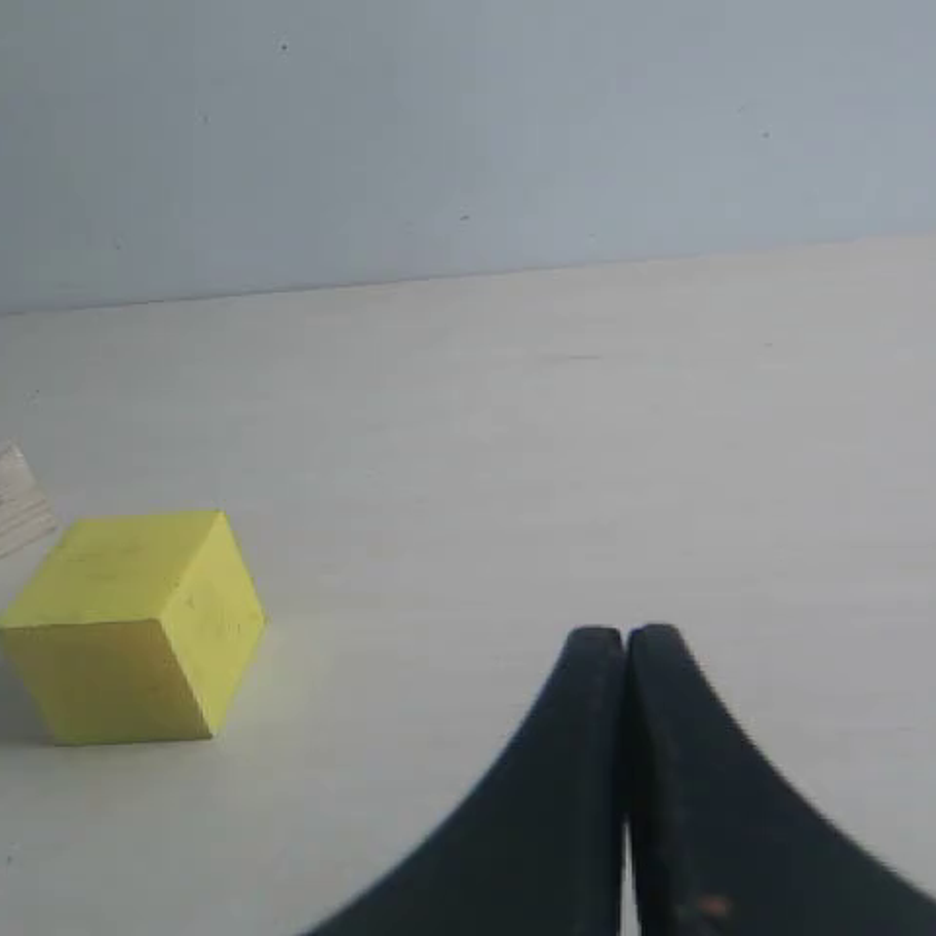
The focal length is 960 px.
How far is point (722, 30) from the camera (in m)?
0.59
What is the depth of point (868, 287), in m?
0.60
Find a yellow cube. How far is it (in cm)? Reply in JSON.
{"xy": [135, 623], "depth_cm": 32.0}
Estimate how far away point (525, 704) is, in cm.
34.8
